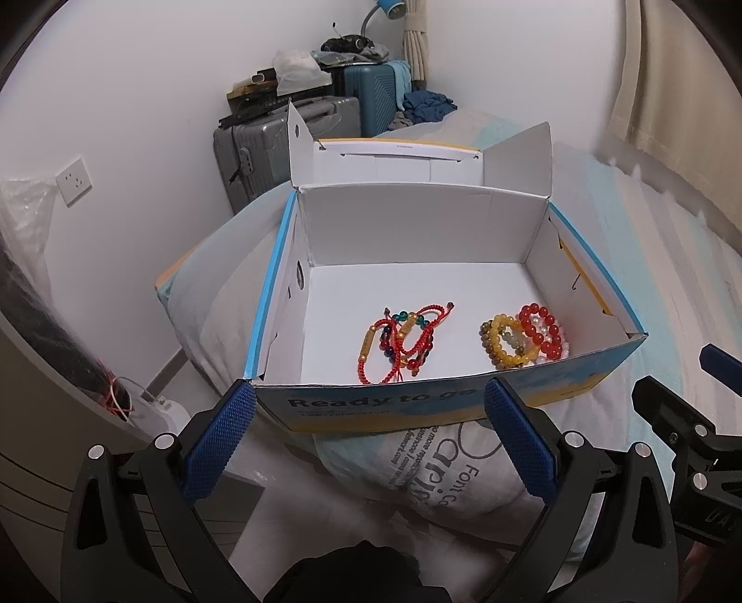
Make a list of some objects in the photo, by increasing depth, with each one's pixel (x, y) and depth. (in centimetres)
- red bead bracelet: [396, 327], 29.8 cm
- red bead bracelet: [538, 323], 30.1 cm
- yellow bead bracelet: [510, 330], 31.3 cm
- open cardboard box: [367, 227], 34.2 cm
- white plastic bag: [297, 71], 61.2 cm
- gray suitcase: [252, 157], 63.2 cm
- blue suitcase: [374, 85], 78.9 cm
- dark blue cloth: [420, 106], 95.6 cm

